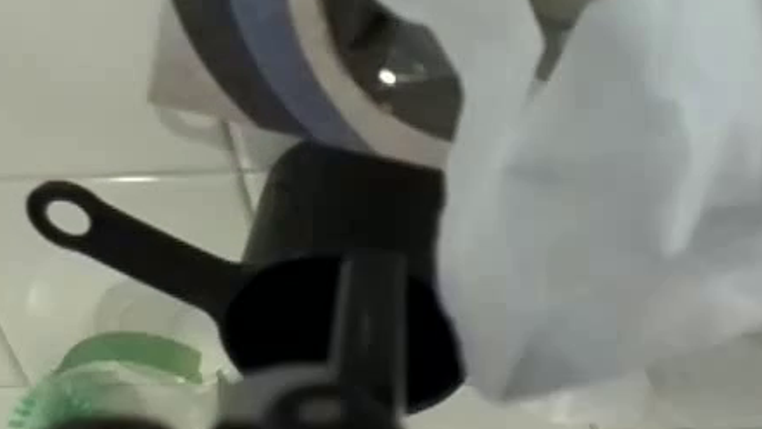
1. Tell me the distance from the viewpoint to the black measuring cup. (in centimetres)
~37.8 cm
